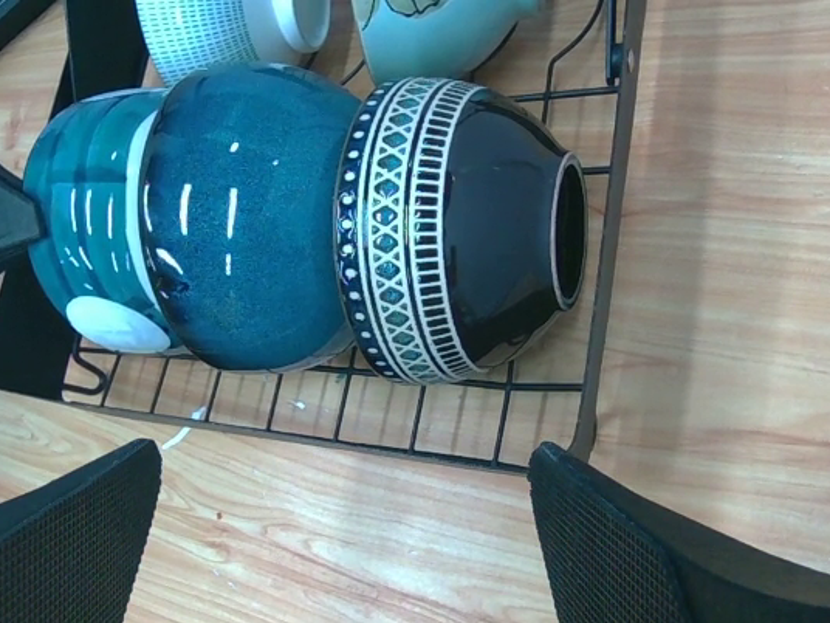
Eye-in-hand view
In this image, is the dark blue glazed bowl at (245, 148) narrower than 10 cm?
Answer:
yes
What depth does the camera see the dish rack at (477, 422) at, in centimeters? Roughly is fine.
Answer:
29 cm, roughly.
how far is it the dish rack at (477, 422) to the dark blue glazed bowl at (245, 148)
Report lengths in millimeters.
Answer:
Somewhere around 151 mm.
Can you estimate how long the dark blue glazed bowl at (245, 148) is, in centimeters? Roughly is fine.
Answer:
It comes to about 10 cm.
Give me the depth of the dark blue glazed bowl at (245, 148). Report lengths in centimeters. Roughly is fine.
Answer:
21 cm.
